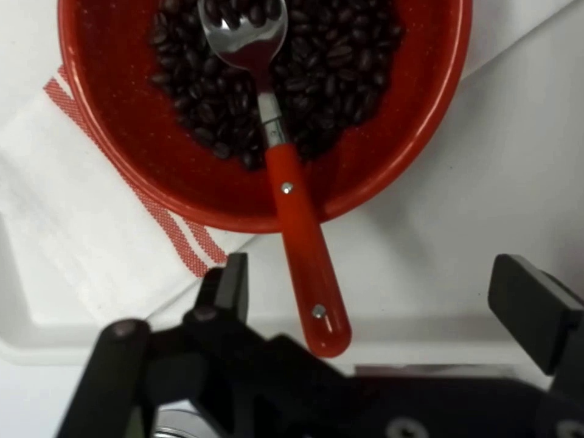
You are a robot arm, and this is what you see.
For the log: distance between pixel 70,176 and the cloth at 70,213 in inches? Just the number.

0.9

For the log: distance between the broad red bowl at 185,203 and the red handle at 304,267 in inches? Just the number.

2.6

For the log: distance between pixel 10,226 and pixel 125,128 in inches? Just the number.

6.1

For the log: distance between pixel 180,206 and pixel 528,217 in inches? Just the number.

7.0

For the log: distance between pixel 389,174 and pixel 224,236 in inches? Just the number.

4.5

